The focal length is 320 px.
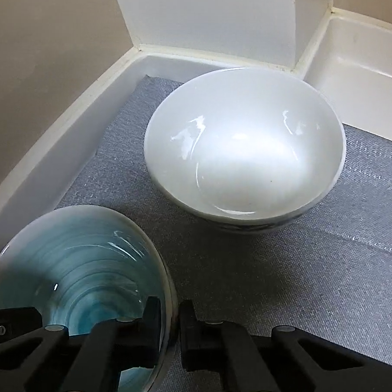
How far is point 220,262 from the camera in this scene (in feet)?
0.673

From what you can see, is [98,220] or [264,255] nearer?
[98,220]

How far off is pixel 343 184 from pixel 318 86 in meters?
0.112

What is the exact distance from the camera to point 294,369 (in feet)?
0.222

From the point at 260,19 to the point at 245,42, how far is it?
0.082 ft

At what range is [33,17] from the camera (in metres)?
0.177

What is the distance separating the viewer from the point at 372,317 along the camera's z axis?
0.169 meters

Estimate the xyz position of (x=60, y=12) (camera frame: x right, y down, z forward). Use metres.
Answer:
(-0.094, -0.137, 0.194)

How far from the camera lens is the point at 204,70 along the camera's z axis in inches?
10.14

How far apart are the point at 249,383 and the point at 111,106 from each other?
24.7 cm

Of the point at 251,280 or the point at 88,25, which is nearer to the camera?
the point at 251,280

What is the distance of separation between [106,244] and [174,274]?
0.060 m

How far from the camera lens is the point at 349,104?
0.889 ft

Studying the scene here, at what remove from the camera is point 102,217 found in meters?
0.155

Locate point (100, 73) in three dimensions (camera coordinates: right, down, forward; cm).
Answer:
(-7.9, -10.7, 25.5)

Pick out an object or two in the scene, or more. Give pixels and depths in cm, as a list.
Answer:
- spiral glaze (82,260): 16.7 cm
- grey mat (369,265): 18.7 cm

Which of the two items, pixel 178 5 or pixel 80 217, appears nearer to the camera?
pixel 80 217

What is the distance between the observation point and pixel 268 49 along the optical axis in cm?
22.0
